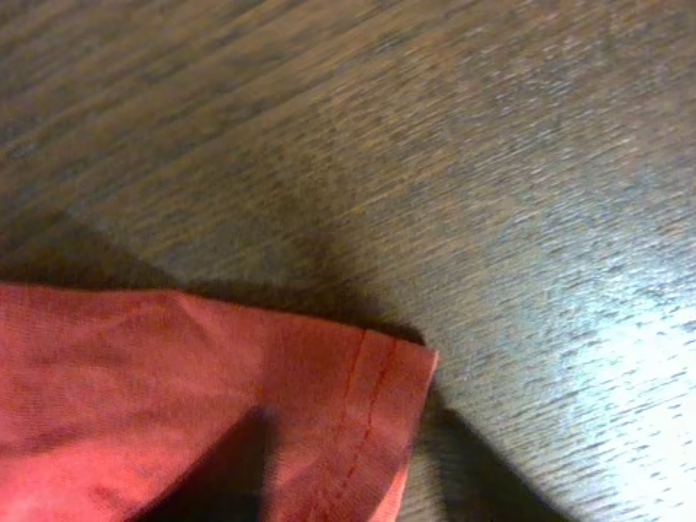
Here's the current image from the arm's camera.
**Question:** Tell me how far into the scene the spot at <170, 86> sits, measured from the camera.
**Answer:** 3.2 in

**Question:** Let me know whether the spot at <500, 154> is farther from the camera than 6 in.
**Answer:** no

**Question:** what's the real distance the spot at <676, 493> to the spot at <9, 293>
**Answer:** 5.6 in

